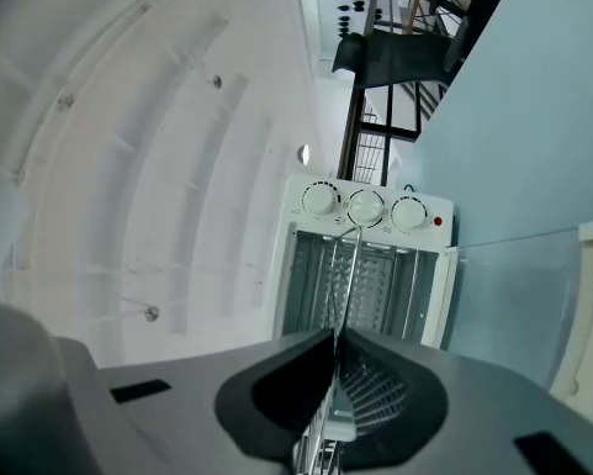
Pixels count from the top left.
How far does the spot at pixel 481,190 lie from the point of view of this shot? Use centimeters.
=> About 17.1 cm from the camera.
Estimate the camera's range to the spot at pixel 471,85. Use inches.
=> That's 6.8 in.
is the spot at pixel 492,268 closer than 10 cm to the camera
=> No.
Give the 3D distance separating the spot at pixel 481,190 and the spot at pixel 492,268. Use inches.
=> Somewhere around 4.4 in.
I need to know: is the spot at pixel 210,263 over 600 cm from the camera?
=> No.
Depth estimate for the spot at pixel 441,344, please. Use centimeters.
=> I'd estimate 20.1 cm.
